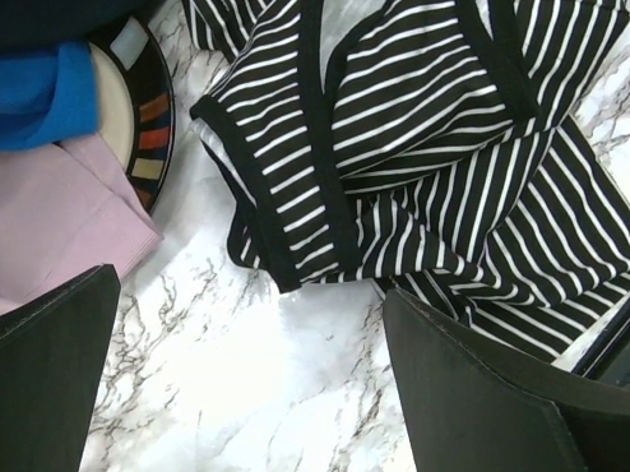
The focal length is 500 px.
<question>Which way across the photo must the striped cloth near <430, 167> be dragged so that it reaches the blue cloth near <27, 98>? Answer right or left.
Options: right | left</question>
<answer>left</answer>
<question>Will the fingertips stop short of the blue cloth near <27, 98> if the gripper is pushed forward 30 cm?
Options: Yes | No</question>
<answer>No</answer>
